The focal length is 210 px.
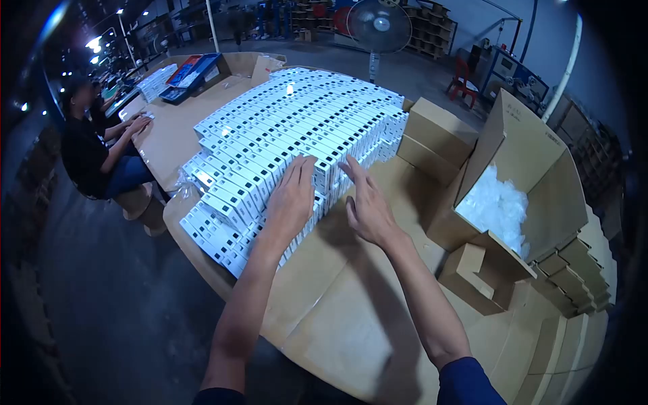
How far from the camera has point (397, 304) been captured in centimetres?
43.1

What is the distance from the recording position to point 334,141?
0.47 meters

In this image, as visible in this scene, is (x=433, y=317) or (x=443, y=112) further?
(x=443, y=112)

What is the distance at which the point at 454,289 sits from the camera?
42.1 cm

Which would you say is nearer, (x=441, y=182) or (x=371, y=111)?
(x=371, y=111)

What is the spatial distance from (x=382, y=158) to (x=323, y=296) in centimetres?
45.7

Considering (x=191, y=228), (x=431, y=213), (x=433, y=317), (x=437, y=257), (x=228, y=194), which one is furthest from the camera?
(x=431, y=213)

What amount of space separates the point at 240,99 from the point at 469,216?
767mm

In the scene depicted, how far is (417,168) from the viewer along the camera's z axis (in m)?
0.65

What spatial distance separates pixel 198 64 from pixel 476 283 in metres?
1.89

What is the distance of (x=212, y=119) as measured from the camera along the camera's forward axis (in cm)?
53.6

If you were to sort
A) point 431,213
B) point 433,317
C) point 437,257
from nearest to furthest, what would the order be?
point 433,317 < point 437,257 < point 431,213

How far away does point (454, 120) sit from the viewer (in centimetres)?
47.6

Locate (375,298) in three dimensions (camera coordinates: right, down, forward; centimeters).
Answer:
(13.3, 22.5, 43.9)

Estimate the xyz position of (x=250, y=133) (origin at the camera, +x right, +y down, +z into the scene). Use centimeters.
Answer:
(-17.3, -17.6, 48.6)

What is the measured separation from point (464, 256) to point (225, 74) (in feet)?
5.24

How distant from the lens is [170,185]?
0.63m

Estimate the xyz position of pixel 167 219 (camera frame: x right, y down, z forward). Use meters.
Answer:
(-0.503, 0.054, 0.556)

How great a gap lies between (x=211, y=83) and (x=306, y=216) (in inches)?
51.95

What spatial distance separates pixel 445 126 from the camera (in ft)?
1.57

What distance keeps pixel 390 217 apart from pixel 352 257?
191 mm

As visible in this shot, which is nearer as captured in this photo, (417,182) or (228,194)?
(228,194)

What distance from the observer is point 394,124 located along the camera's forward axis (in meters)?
0.54
